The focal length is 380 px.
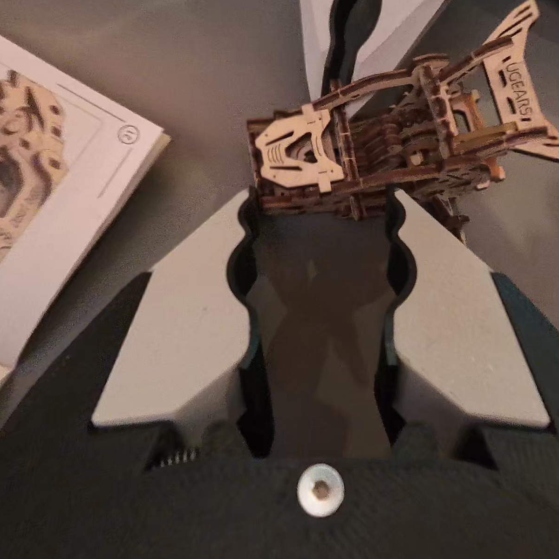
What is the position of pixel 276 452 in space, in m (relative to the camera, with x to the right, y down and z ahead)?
(0.001, 0.059, 0.144)

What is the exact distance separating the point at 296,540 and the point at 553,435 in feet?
0.139

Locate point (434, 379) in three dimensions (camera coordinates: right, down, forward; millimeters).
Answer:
(28, 17, 67)

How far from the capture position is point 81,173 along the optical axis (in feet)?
0.399

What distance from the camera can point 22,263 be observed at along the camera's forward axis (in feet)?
0.398

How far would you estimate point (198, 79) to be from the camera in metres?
0.155

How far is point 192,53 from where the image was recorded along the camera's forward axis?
0.156 metres

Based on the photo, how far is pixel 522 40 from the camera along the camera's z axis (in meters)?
0.109

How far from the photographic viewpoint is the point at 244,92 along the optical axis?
0.521 feet

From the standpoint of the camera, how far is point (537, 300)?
17.9 cm

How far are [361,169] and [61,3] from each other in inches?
5.37

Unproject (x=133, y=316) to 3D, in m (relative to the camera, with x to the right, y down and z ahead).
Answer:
(-0.030, 0.007, 0.086)

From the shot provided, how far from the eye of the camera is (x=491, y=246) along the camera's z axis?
177mm

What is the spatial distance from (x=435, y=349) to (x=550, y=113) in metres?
0.219

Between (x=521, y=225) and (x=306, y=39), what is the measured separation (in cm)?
14.3

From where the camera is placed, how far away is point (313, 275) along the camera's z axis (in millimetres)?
155

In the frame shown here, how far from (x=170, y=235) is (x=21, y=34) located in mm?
94
